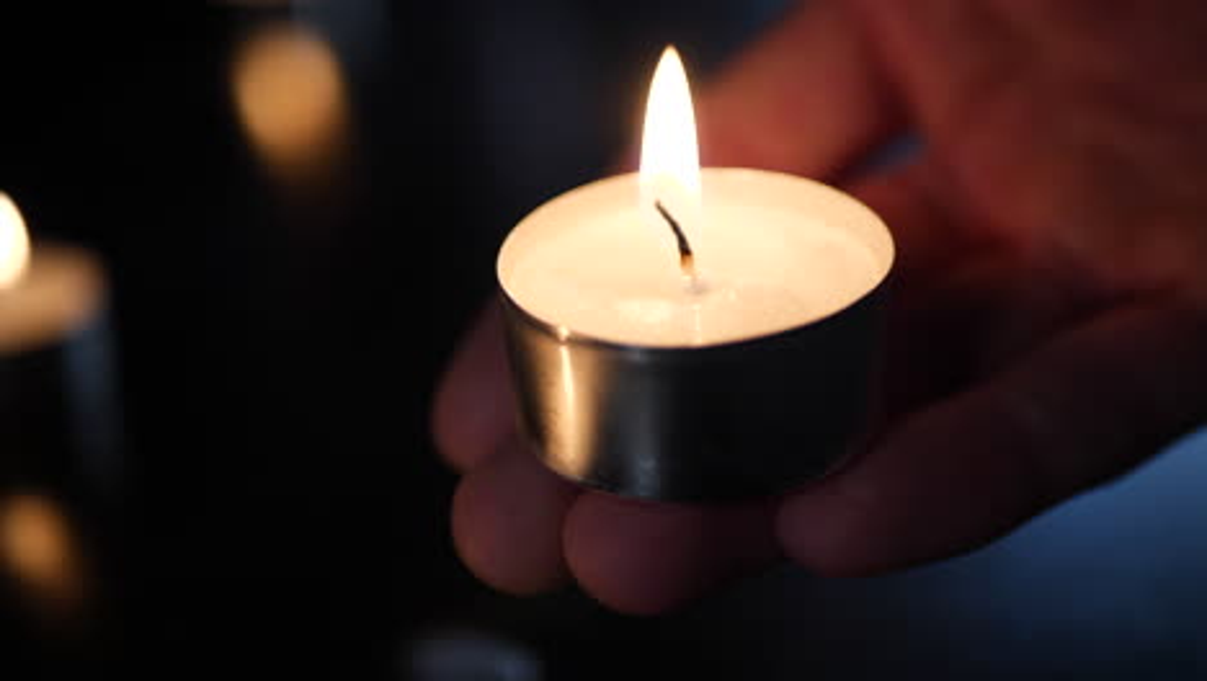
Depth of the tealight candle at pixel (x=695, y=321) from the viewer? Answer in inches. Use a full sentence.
Looking through the camera, the tealight candle at pixel (x=695, y=321) is about 7.8 in away.
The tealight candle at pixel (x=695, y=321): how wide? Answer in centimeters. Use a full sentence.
In reality, the tealight candle at pixel (x=695, y=321) is 3.6 cm wide.
